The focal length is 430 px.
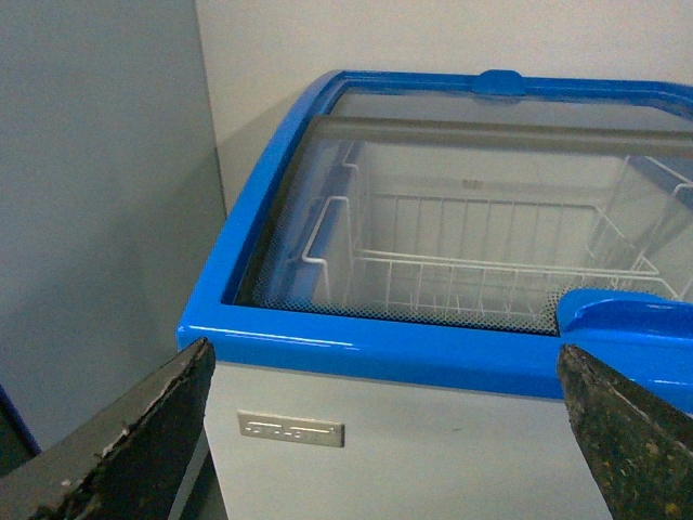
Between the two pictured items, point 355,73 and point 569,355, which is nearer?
point 569,355

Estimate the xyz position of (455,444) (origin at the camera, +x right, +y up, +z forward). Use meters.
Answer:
(0.067, -0.110, 0.265)

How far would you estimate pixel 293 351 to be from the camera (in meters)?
0.24

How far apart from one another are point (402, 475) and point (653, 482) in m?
0.24

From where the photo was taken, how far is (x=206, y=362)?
0.10 m

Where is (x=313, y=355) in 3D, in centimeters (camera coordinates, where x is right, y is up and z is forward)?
(-1.8, -5.0, 24.3)

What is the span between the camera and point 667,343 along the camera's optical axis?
9.33 inches

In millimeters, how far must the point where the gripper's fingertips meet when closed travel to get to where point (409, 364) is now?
137

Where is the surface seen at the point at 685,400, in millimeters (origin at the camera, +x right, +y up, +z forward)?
(176, -69, 221)

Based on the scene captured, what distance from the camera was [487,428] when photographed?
254mm

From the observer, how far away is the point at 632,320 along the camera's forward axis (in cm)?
23.8

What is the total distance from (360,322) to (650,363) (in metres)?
0.15

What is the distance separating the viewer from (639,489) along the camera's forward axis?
0.08 m

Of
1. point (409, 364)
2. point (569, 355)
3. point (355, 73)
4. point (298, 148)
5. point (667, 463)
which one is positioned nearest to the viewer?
point (667, 463)

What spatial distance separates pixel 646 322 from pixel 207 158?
73.0 centimetres

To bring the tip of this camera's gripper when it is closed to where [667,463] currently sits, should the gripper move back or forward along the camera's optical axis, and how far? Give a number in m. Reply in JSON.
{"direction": "back", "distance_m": 0.031}

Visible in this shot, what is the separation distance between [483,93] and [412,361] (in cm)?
53.9

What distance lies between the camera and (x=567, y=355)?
9.8 centimetres

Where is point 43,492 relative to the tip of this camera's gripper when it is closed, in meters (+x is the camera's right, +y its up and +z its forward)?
(-0.050, -0.009, -0.044)

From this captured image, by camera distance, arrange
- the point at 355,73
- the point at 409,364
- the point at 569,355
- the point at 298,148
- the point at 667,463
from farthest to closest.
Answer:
the point at 355,73 → the point at 298,148 → the point at 409,364 → the point at 569,355 → the point at 667,463

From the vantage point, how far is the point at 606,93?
0.65m

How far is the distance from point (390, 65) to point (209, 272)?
1.865ft

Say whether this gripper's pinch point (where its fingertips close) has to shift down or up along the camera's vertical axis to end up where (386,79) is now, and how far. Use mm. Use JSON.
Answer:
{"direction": "up", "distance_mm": 307}

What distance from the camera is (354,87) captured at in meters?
0.65

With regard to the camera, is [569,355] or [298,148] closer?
[569,355]

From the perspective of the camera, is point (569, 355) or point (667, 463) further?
point (569, 355)

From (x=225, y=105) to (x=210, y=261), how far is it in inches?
22.70
